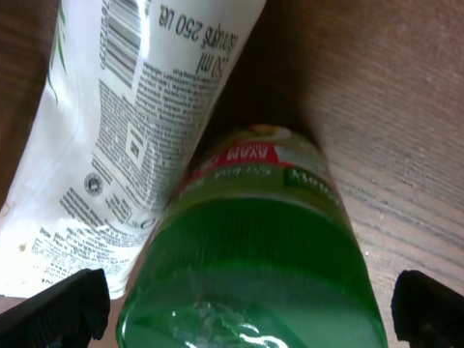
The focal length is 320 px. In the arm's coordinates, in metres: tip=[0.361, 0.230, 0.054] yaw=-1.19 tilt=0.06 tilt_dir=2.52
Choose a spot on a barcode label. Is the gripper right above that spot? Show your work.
Barcode label: pixel (123, 38)
Spot straight below the gripper: (252, 188)
Offset right in the picture ≈ -0.033 m
Offset up in the picture ≈ 0.069 m
Picture right, in the arm's axes = (cos(yaw), sin(yaw)) = (cos(-1.19), sin(-1.19)) = (0.372, -0.928)
Picture up, in the arm's axes = (-sin(yaw), cos(yaw)) = (0.928, 0.372)
Move = offset right · picture right + offset up · picture up = -0.033 · (0.372, -0.928) + 0.069 · (0.928, 0.372) = (0.052, 0.056) m
Target = tip + move = (0.361, 0.230) + (0.052, 0.056) = (0.413, 0.286) m
Distance to move = √(0.052² + 0.056²) = 0.076 m
Lined up (within 0.02 m)? 0.076 ≥ 0.02, so no
